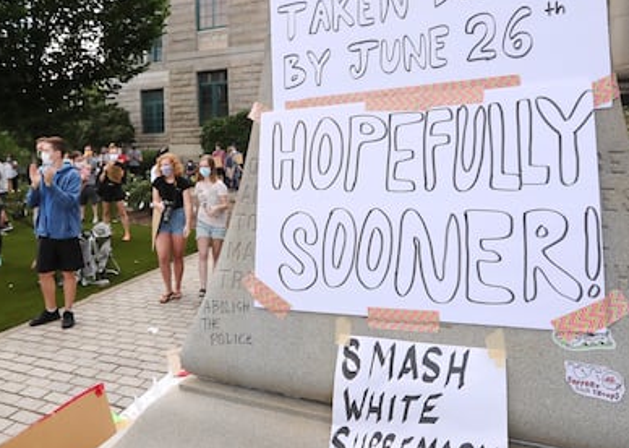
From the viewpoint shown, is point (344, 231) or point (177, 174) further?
point (177, 174)

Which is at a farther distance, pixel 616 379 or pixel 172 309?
pixel 172 309

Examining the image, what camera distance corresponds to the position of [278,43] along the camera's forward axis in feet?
5.04

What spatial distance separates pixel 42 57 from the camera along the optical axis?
17.8m

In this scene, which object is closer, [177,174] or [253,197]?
[253,197]

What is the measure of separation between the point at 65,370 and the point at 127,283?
332cm

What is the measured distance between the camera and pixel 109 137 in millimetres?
27871

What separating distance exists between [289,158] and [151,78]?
1146 inches

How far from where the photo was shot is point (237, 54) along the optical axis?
25297 mm

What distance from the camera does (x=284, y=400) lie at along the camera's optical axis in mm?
1488

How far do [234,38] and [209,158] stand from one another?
2046cm

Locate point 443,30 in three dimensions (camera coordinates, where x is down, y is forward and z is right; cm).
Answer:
(-53, 132, 35)

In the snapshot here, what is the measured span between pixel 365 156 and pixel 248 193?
41cm

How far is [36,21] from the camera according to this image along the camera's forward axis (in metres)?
16.8

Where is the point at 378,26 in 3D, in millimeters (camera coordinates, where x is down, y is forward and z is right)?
(-571, 1392, 184)

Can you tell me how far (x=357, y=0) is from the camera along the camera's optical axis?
142cm

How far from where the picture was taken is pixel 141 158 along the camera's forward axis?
80.3 feet

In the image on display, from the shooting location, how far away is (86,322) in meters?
5.89

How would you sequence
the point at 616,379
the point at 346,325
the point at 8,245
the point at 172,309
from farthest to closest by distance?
1. the point at 8,245
2. the point at 172,309
3. the point at 346,325
4. the point at 616,379

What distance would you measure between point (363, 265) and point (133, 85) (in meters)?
30.3

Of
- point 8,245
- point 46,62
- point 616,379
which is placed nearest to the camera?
point 616,379

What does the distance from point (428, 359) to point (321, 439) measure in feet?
1.18

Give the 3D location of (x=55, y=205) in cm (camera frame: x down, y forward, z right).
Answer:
(-21, 517, -277)
